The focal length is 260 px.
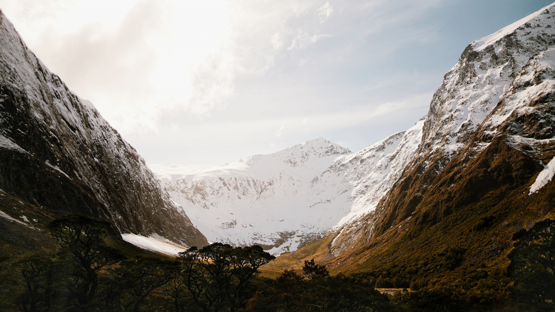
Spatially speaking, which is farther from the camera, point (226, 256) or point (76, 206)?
point (76, 206)

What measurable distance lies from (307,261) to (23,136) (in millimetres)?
69146

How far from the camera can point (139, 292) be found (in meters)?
40.6

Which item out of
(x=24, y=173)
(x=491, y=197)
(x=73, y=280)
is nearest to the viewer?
(x=73, y=280)

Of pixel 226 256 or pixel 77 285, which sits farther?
pixel 226 256

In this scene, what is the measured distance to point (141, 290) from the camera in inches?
1619

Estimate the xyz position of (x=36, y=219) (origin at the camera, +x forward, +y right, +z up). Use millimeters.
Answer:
(47938, -44313, -11607)

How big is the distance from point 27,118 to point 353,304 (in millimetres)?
80055

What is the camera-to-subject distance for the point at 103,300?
37562 mm

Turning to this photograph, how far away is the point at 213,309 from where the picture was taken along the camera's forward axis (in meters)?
45.3

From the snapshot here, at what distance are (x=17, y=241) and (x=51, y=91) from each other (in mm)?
59343

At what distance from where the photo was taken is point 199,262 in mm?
49594

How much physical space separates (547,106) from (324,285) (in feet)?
271

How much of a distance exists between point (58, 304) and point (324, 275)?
42163 millimetres

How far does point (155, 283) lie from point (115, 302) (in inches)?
227

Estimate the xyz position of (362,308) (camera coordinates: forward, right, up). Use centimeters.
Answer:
(4206, 1373, -2470)

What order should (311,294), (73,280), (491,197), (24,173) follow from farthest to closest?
1. (491,197)
2. (24,173)
3. (311,294)
4. (73,280)

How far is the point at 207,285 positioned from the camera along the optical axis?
157 feet

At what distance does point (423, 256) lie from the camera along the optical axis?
75125 mm

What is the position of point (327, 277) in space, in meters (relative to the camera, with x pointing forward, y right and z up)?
(52.94, 10.15, -24.62)

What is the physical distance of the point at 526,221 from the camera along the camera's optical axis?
53812 millimetres

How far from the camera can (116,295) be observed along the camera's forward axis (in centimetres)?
3900
